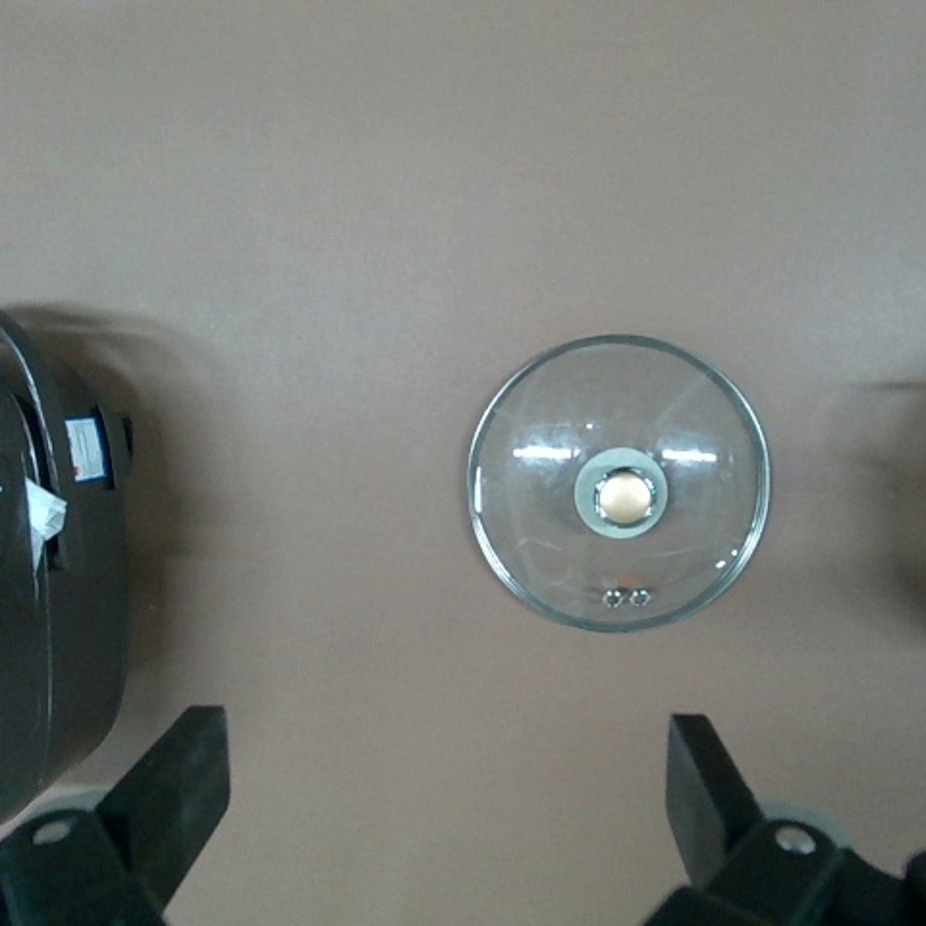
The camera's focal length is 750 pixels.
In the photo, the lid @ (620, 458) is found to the right of the gripper.
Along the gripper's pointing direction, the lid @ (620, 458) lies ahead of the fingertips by 0.410 meters.
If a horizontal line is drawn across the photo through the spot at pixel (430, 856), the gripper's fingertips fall above it.
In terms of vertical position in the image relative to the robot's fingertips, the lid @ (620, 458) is further up.
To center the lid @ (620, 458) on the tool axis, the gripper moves 0.104 meters to the right and 0.036 meters up.
